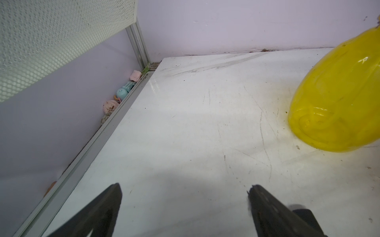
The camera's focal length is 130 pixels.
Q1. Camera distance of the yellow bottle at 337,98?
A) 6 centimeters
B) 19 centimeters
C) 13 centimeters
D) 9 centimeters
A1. C

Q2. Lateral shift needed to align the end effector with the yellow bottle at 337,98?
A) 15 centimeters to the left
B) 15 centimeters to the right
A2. B

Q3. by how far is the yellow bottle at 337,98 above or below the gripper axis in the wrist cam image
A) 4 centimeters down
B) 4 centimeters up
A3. B

